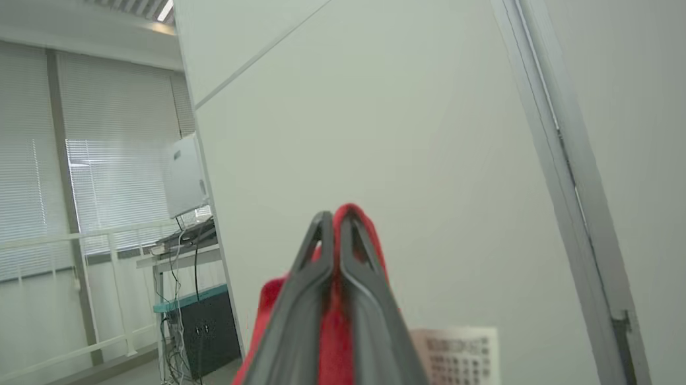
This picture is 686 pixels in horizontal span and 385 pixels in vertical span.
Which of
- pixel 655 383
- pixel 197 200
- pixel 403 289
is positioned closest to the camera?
pixel 655 383

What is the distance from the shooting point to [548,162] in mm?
547

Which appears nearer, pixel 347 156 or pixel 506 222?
pixel 506 222

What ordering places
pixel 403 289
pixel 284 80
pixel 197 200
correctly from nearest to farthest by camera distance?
1. pixel 403 289
2. pixel 284 80
3. pixel 197 200

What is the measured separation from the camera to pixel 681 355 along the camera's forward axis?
441mm

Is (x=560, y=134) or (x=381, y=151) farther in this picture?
(x=381, y=151)

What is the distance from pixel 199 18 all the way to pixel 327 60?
63.8 centimetres

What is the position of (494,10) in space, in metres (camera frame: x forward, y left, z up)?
(0.591, -0.276, 0.331)

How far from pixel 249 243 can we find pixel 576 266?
848 millimetres

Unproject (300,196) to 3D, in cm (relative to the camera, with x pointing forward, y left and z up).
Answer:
(89.9, 11.6, -1.2)

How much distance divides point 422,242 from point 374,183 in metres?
0.174

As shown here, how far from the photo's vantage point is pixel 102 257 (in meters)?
2.144

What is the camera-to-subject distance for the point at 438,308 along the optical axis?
0.673 m

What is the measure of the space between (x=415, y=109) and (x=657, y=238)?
45.9 centimetres

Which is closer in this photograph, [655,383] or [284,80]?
[655,383]

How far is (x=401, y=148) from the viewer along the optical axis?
2.338ft

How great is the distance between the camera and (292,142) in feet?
2.998

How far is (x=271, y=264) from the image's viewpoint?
38.82 inches

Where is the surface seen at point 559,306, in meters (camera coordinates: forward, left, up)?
(0.541, -0.372, -0.196)

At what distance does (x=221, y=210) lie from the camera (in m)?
1.117

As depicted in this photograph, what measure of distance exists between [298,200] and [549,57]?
64.4cm

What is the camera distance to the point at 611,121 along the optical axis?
1.626 ft

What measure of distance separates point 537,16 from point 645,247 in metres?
0.410
